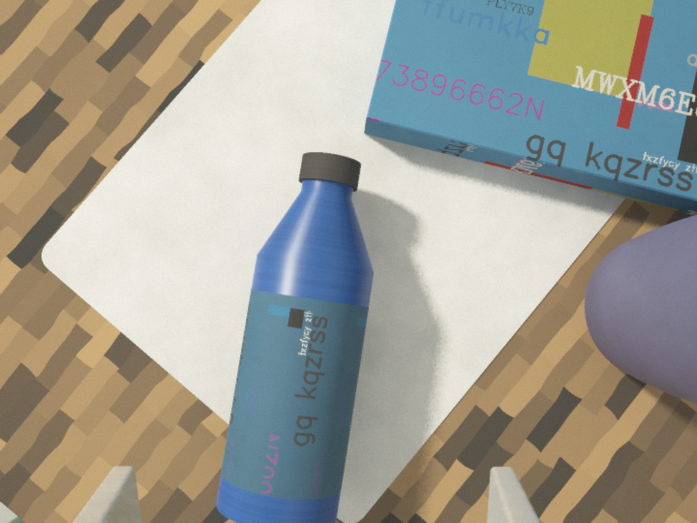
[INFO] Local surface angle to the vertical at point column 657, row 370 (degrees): 2
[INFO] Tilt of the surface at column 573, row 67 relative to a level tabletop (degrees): 0
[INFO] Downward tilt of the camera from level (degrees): 86
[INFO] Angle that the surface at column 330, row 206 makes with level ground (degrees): 28
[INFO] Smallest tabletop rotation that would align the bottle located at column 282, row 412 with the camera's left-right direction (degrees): 81
